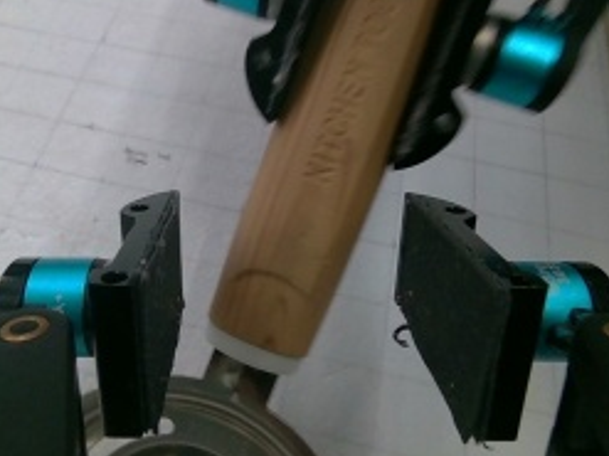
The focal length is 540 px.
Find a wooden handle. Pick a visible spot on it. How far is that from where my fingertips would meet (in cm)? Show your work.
Where the fingertips would meet: pixel (289, 238), depth ≈ 11.2 cm
Wooden handle: pixel (324, 163), depth ≈ 9.5 cm
Forward = object depth − fingertip depth = 9.5 − 11.2 = -1.7 cm
Right of the fingertips ≈ 0.5 cm
Down from the fingertips ≈ -1.4 cm
Distance = √(forward² + right² + down²) = √((-1.7)² + 0.5² + (-1.4)²) = 2.3 cm
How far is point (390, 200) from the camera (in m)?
0.17
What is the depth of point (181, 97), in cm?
19.2
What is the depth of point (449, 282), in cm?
8.1
